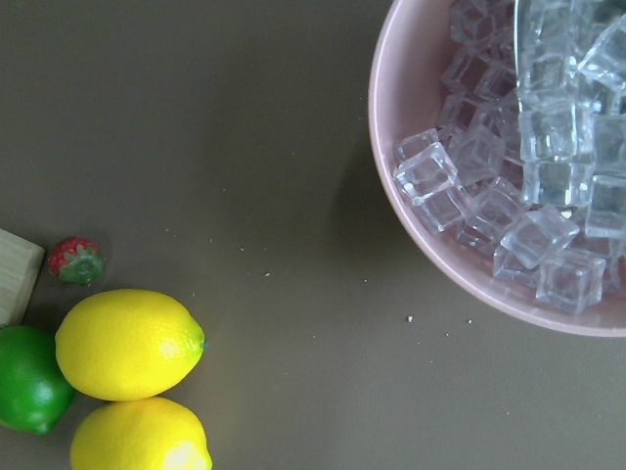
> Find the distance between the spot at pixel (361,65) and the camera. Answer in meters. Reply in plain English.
Along the camera's viewing axis, the spot at pixel (361,65) is 0.299 m out.
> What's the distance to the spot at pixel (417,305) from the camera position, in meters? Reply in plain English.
The z-distance from the camera to the spot at pixel (417,305) is 0.295 m.
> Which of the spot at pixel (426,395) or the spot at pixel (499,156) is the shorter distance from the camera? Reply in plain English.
In the comparison between the spot at pixel (426,395) and the spot at pixel (499,156), the closer to the camera is the spot at pixel (499,156).
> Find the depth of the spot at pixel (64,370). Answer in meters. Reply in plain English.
The depth of the spot at pixel (64,370) is 0.263 m.
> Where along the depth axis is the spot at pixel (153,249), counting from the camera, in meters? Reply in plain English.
The spot at pixel (153,249) is at a depth of 0.318 m.
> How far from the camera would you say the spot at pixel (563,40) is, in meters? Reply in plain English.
The depth of the spot at pixel (563,40) is 0.201 m.
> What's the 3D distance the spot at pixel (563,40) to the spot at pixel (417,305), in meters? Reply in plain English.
The vector from the spot at pixel (563,40) to the spot at pixel (417,305) has a length of 0.168 m.
